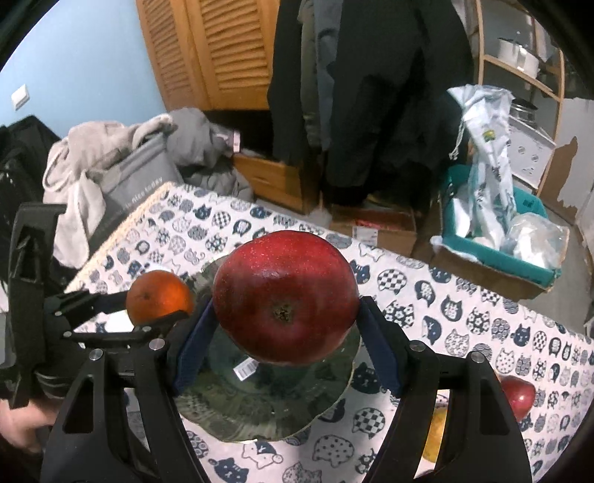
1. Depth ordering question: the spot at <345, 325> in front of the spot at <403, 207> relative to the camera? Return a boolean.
True
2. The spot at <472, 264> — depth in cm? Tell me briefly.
The depth is 34.9 centimetres.
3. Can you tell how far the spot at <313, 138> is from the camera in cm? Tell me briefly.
The depth is 52.7 centimetres.
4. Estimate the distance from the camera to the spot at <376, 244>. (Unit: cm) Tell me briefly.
It's about 63.9 centimetres away.
